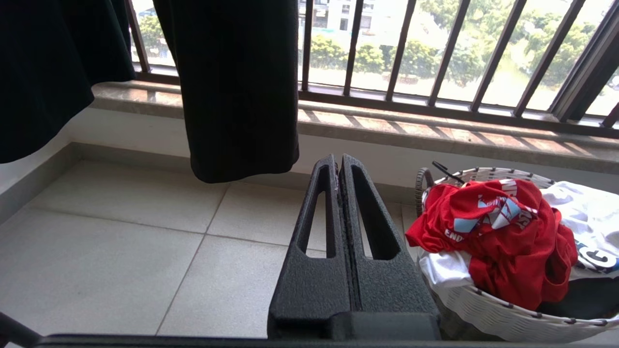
> Is pixel [567, 47] located more distant from the camera compared to pixel [85, 206]? (Y/N)
N
> Is pixel [155, 308] located more distant from the camera compared to pixel [163, 159]? (Y/N)
N
> Is pixel [252, 252] located more distant from the camera compared to pixel [551, 334]? (Y/N)
Y
> distance from camera to pixel [117, 267]?
approx. 829 mm
